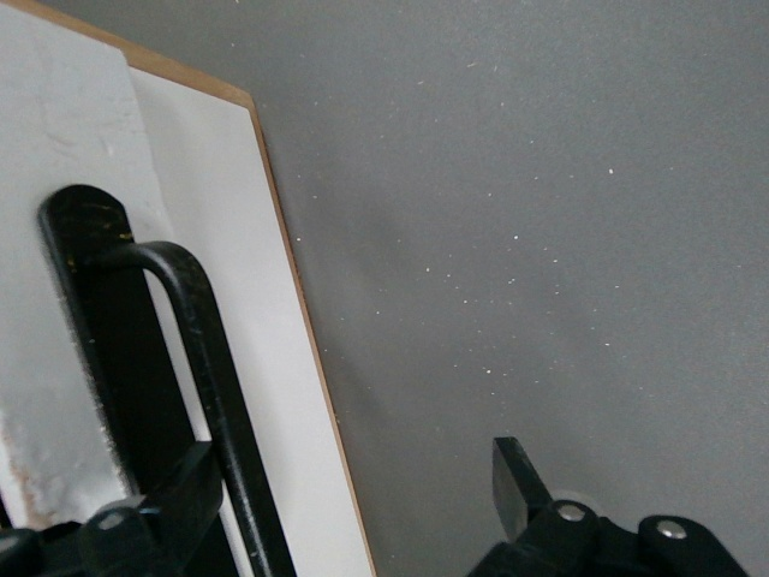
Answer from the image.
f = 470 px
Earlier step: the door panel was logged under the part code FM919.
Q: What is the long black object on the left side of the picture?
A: It is a pull handle.
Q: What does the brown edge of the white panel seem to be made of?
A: It seems to be made of wood or a wood-based board.
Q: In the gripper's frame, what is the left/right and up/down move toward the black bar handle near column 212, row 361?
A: 4.4 cm left, 4.3 cm up
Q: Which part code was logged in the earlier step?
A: FM919
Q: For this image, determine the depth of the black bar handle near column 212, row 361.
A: 14.3 cm
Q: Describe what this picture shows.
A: A black pull handle is mounted on a white panel with a brown edge, next to a speckled grey surface, with black gripper fingers at the bottom.
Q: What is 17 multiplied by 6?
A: 17 multiplied by 6 is 102.
